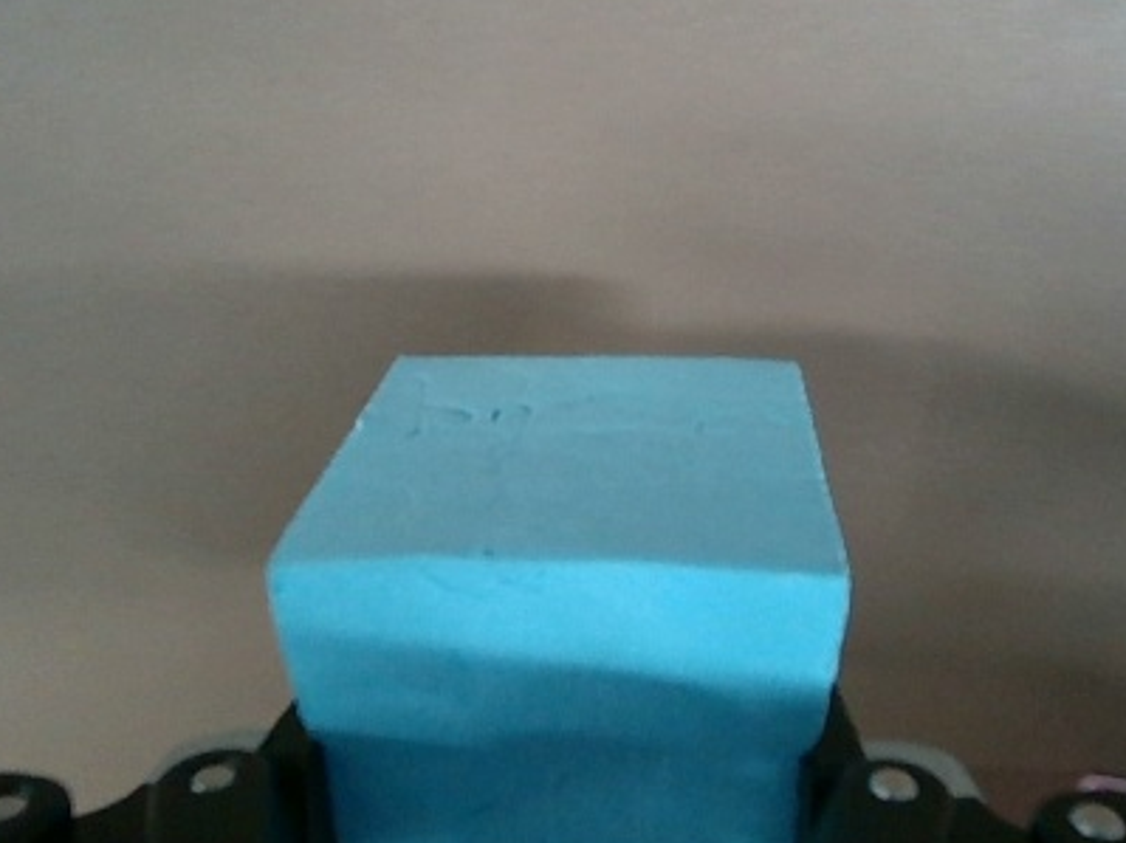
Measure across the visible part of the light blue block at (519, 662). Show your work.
Actual size ≈ 5.9 cm
Opposite edges: (289, 662), (836, 662)
Apparent size = 836 − 289 = 547 px
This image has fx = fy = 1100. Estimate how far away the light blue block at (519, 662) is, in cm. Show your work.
Distance = focal length × actual size ÷ apparent size = 1100 × 5.9 ÷ 547 = 11.9 cm
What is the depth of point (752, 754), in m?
0.120
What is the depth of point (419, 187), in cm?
22.0
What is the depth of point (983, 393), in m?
0.238
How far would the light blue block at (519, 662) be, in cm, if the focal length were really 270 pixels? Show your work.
Distance = focal length × actual size ÷ apparent size = 270 × 5.9 ÷ 547 = 2.9 cm
